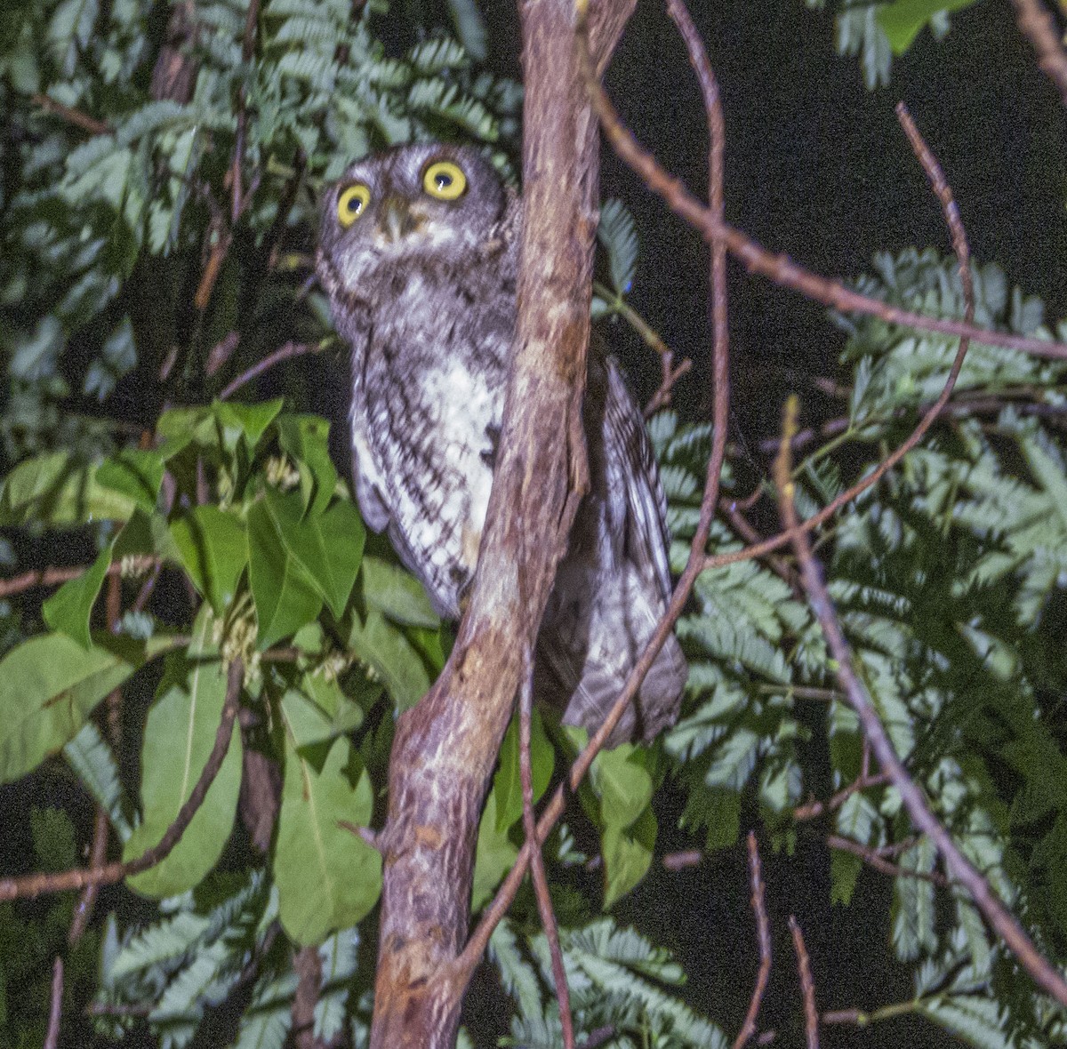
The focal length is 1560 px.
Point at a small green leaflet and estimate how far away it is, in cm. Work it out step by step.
Location: (277, 581)
Opposite edges: (257, 502), (290, 633)
Span in the image = sqrt((290 - 257)**2 + (633 - 502)**2) = 135 px
Physical span ~ 3.9 cm
Distance = focal length * physical span / span in the image = 1560 * 3.9 / 135 = 45.1 cm
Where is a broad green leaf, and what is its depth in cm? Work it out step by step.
Location: (185, 765)
Opposite edges: (172, 895), (204, 607)
Span in the image = sqrt((204 - 172)**2 + (895 - 607)**2) = 290 px
Physical span ~ 9.1 cm
Distance = focal length * physical span / span in the image = 1560 * 9.1 / 290 = 49.0 cm
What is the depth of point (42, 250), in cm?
53.6
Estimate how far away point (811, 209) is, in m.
0.547
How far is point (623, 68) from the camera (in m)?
0.544
